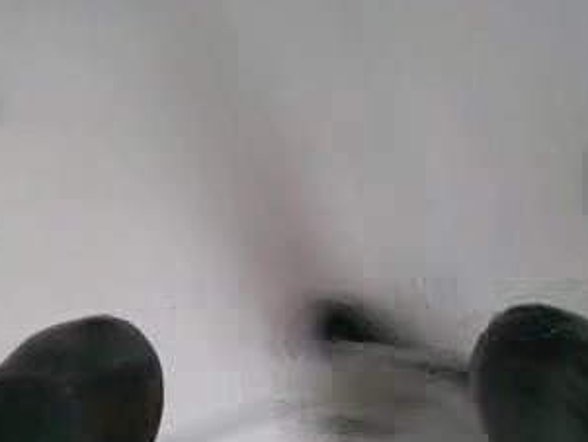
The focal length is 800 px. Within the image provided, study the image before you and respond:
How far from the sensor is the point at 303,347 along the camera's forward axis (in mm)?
617

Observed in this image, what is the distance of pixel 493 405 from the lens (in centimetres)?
9.6

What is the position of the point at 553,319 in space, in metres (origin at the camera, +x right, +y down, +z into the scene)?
(0.029, 0.011, 0.089)

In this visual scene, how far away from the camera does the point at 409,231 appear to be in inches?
24.91

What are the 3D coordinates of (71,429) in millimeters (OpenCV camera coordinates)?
(-20, 18, 68)

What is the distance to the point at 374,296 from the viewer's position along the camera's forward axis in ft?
2.040

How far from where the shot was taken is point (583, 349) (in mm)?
80

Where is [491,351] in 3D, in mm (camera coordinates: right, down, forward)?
(24, 16, 97)

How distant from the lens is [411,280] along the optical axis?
623 mm

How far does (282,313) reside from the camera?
2.043ft

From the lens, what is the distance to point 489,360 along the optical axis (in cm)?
9.7

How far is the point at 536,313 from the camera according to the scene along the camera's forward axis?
0.093m
